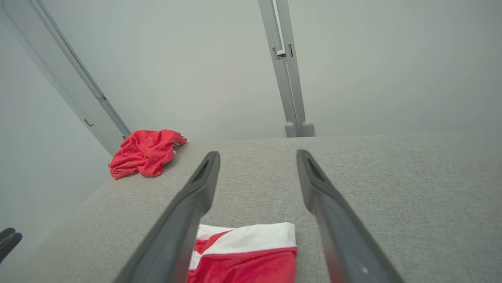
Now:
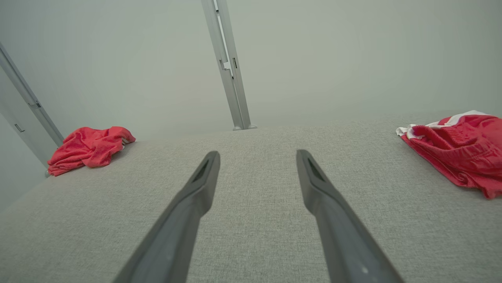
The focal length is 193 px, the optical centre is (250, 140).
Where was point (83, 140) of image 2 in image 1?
[138, 145]
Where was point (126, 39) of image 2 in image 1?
[173, 31]
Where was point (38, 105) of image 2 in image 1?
[104, 98]
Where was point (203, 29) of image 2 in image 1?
[254, 13]
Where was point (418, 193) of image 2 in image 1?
out of view
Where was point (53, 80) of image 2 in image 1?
[113, 75]
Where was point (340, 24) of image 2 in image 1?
out of view
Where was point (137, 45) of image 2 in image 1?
[185, 36]
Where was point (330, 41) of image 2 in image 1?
[424, 16]
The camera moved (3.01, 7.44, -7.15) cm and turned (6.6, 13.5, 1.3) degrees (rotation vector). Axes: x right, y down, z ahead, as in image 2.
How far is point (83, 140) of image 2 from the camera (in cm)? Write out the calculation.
Match in image 1: (138, 145)
Lens distortion: small
With the camera's turn undone = (138, 145) rotated by (-6.6, -13.5, -1.3) degrees = (65, 174)
Shift in y = 174 − 140 = 34 px
Pixels from centre = 174 − 140 = 34 px
Depth = (focal length × move down − pixels from centre × move ahead) ÷ shift = (193 × 7.44 − 34 × (-7.15)) ÷ 34 = (1435.92 − (-243.1)) ÷ 34 = 1679.02 ÷ 34 = 49.4 cm
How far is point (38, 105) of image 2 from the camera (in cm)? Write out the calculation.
Match in image 1: (104, 98)
Lens distortion: too large to triangulate
Depth ≈ 92.8 cm
